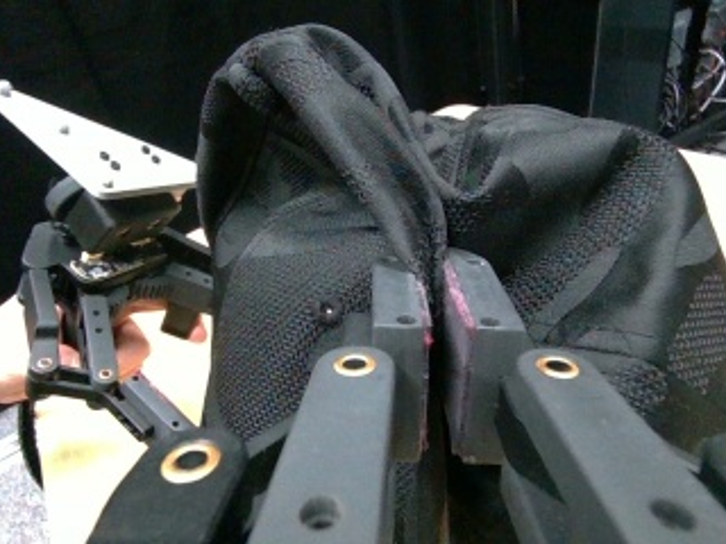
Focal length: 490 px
Q1. How far back from the lens is the surface at <112, 26>?
A1. The z-distance from the camera to the surface at <112, 26> is 1040 millimeters.

Q2. I want to know how far the crown fabric at <407, 216> is from the camera.
A2. In camera coordinates, the crown fabric at <407, 216> has a depth of 99 millimeters.

Q3. how far away is the surface at <103, 363> from the camera in this shot
A3. The camera sees the surface at <103, 363> at a depth of 213 millimeters.

Q4. Checking: how far is the surface at <341, 361> from my camera right now?
A4. The camera is separated from the surface at <341, 361> by 73 millimeters.

Q5. Which one is closer up, the surface at <534, 57> or the surface at <257, 307>?
A5. Between the surface at <534, 57> and the surface at <257, 307>, the lens is nearest to the surface at <257, 307>.

